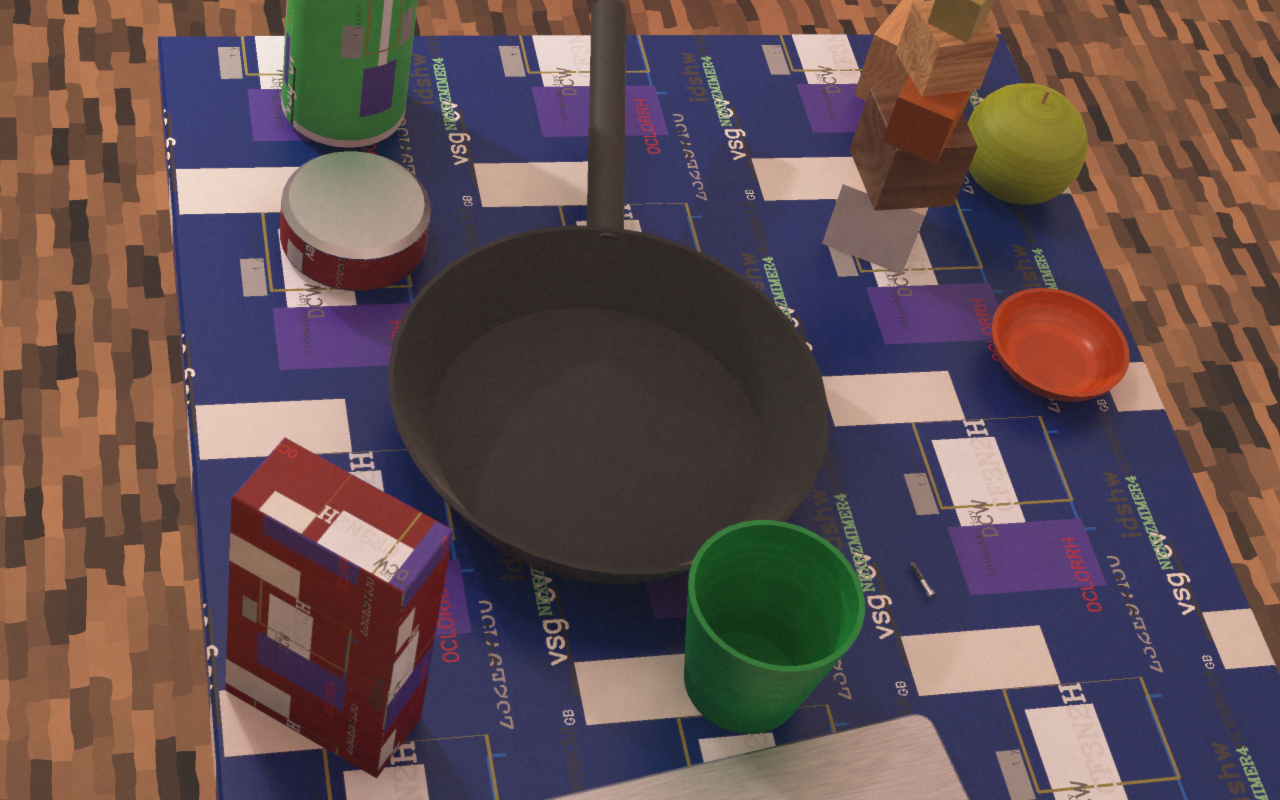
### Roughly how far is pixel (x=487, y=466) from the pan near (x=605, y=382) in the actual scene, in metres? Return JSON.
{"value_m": 0.09}

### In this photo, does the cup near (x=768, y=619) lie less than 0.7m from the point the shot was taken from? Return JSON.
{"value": false}

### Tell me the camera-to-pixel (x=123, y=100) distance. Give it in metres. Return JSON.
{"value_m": 2.38}

